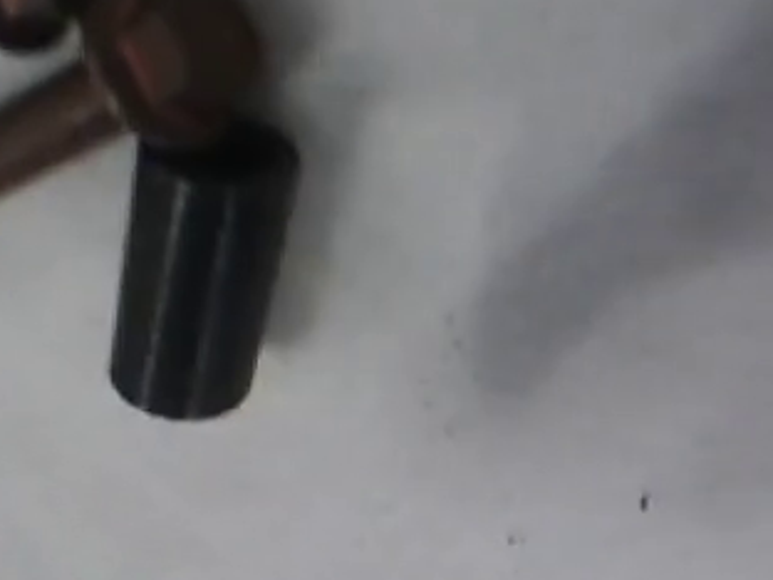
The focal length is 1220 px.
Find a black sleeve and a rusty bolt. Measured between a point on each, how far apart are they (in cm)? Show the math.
Black sleeve: pixel (201, 271), depth ≈ 13.0 cm
Rusty bolt: pixel (1, 145), depth ≈ 13.5 cm
Gap across the image ≈ 2.7 cm
Depth gap = 13.5 − 13.0 = 0.5 cm
Straight-line distance = √(gap across the image² + depth gap²) = √(2.7² + 0.5²) = 2.7 cm
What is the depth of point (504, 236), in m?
0.137
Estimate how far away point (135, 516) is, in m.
0.177
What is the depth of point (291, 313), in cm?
15.0
